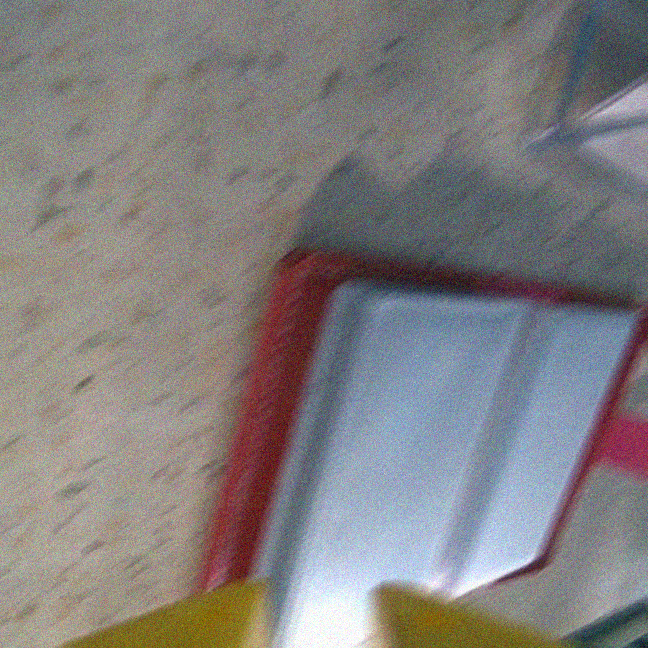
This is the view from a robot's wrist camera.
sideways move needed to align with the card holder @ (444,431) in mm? right by 30 millimeters
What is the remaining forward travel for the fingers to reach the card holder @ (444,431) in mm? about 68 millimeters
